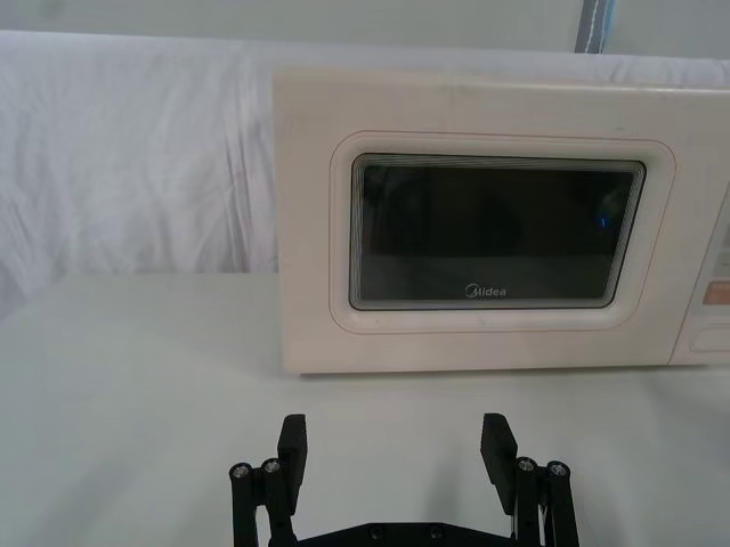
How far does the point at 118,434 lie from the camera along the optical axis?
1.129ft

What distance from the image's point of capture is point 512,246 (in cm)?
36.2

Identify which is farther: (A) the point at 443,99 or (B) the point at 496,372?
(B) the point at 496,372

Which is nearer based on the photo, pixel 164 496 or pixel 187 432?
pixel 164 496

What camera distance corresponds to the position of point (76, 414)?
0.36 meters

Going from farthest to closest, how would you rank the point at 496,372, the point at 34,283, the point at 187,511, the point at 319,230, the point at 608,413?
the point at 34,283, the point at 496,372, the point at 608,413, the point at 319,230, the point at 187,511

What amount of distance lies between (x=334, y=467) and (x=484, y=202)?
8.77 inches

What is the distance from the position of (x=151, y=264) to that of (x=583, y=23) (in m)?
0.86

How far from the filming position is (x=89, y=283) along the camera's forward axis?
0.60 metres

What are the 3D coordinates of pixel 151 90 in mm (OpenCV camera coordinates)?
(-292, -248, 603)

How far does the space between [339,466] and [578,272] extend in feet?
0.81

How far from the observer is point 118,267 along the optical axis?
684 millimetres

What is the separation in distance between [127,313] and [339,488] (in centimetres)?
35.6

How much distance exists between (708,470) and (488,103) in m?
0.30

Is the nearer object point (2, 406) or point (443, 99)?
point (443, 99)

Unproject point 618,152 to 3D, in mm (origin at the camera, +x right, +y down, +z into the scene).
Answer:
(185, -91, 331)

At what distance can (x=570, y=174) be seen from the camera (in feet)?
1.12

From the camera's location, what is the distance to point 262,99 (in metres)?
0.62

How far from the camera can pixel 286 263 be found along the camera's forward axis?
34.5 centimetres

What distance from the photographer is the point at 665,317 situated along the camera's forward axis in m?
0.39

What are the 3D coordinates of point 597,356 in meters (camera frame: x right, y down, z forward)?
(0.206, 0.073, 0.404)

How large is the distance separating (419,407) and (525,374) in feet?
0.36

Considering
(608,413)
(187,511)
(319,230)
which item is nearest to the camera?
(187,511)
